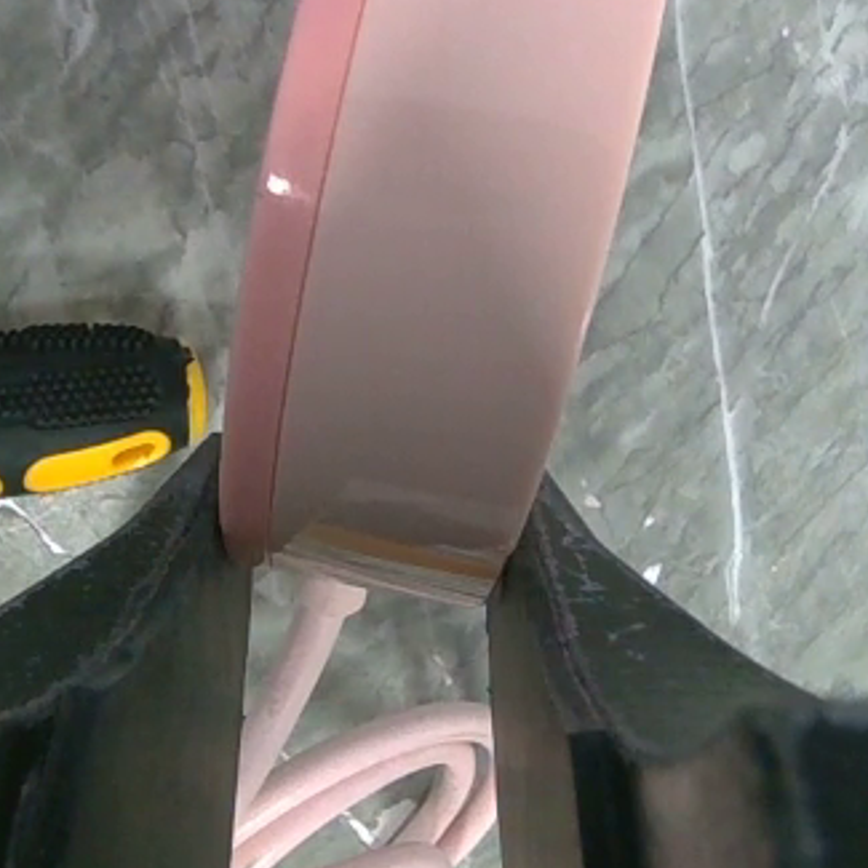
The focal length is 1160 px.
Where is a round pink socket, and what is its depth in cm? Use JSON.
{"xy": [476, 25], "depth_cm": 8.6}
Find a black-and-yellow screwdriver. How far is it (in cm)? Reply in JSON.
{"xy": [28, 412], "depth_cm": 16.9}
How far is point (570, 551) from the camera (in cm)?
10.4
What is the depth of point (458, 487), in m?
0.100
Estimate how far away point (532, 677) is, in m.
0.082
